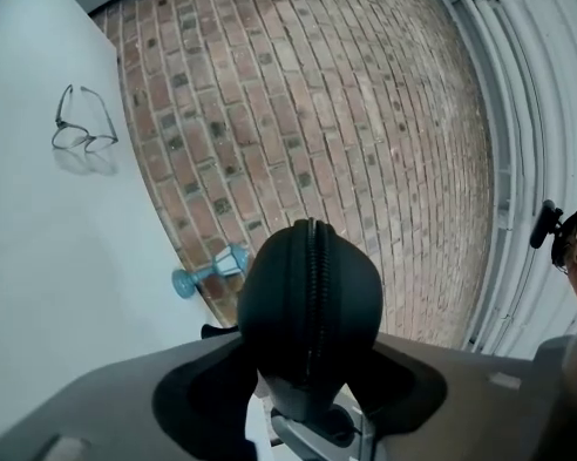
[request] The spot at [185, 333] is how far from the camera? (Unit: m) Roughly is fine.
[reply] Measured from the camera, the spot at [185, 333] is 0.31 meters away.
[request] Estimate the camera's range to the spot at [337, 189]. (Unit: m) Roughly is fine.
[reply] Measured from the camera, the spot at [337, 189] is 0.51 meters away.
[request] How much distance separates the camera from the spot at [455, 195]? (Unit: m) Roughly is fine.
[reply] In this image, the depth of the spot at [455, 195] is roughly 0.66 meters.
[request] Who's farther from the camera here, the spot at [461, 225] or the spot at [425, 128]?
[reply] Of the spot at [461, 225] and the spot at [425, 128], the one sitting further away is the spot at [461, 225].
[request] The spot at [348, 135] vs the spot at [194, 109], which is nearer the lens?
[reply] Of the two, the spot at [348, 135] and the spot at [194, 109], the one nearest the camera is the spot at [194, 109].
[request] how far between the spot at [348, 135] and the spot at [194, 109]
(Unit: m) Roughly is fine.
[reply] The distance from the spot at [348, 135] to the spot at [194, 109] is 0.43 meters.
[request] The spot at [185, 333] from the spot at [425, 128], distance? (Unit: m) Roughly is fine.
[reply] The 3D distance between the spot at [185, 333] and the spot at [425, 128] comes to 1.00 meters.
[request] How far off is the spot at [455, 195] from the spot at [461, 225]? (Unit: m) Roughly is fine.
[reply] The Euclidean distance from the spot at [461, 225] to the spot at [455, 195] measures 0.20 meters.
